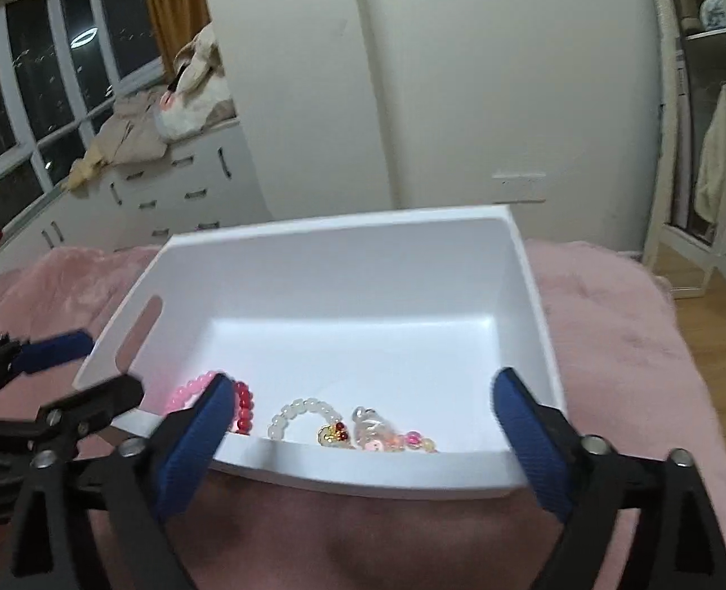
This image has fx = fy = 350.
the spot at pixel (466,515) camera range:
6.6 inches.
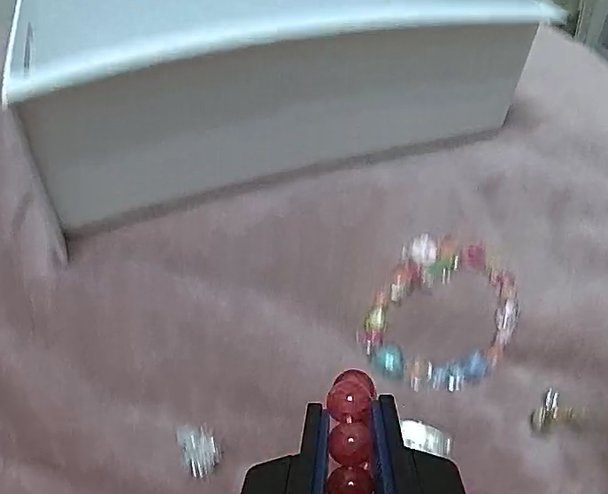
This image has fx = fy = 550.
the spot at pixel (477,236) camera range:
10.8 inches.
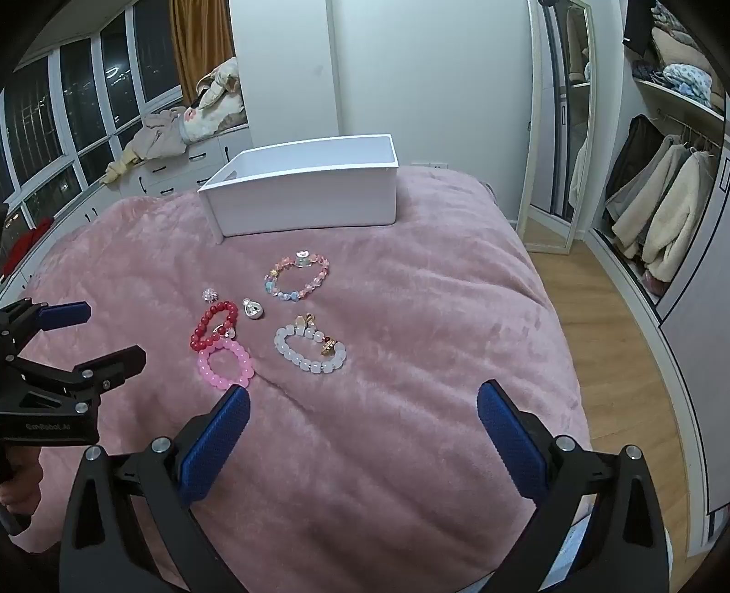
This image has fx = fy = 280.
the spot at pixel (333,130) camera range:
38.7 inches.
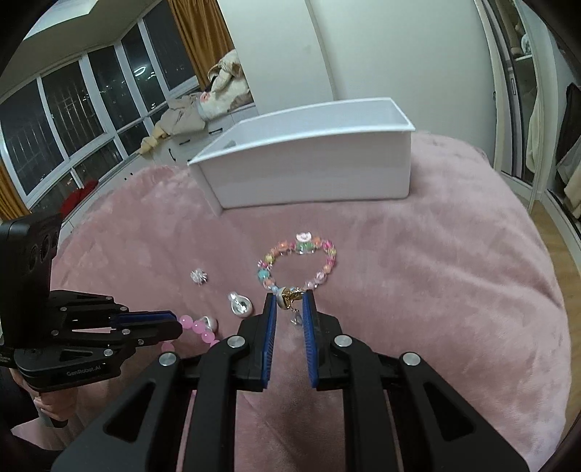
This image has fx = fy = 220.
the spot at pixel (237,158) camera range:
10.4 inches.
